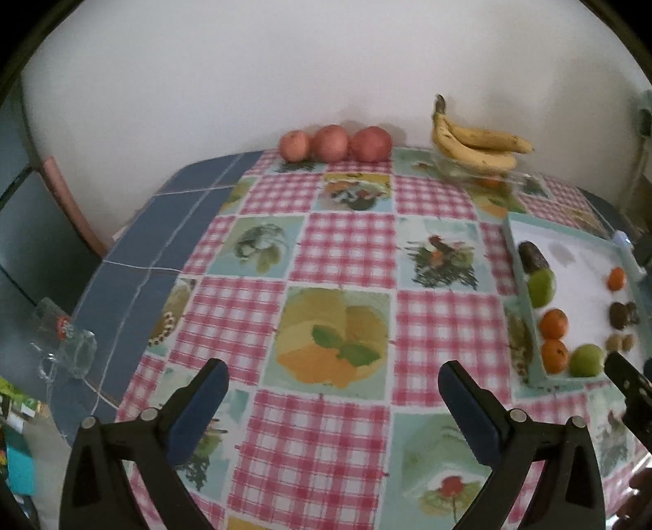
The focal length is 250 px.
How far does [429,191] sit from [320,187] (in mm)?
177

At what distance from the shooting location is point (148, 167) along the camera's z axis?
0.641 metres

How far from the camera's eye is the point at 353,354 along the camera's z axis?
0.224 meters

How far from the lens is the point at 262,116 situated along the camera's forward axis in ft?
1.659

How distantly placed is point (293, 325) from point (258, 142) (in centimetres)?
49.6

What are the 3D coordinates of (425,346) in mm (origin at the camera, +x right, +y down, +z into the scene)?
(95, 77, 218)

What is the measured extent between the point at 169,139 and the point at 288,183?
0.470m

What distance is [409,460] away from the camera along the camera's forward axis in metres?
0.151

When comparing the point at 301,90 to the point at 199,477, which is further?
the point at 301,90

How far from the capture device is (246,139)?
553 mm

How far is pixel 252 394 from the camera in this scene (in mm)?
205

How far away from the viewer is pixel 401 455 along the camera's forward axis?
155 mm

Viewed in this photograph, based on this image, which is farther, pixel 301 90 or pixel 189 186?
pixel 189 186

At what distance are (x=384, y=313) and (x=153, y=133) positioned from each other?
791mm

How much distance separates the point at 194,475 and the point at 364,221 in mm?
360

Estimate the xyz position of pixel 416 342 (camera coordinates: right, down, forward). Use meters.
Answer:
(0.087, 0.073, 0.222)

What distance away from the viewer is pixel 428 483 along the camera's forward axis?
0.436 feet

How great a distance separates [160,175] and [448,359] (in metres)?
0.890

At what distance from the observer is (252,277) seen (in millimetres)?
300

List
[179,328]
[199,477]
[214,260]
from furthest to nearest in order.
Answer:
[214,260] → [179,328] → [199,477]

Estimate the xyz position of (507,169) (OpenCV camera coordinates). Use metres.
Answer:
(0.306, -0.171, 0.326)

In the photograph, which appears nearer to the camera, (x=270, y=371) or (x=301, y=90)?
(x=270, y=371)

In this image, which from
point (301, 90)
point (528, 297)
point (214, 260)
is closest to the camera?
point (528, 297)
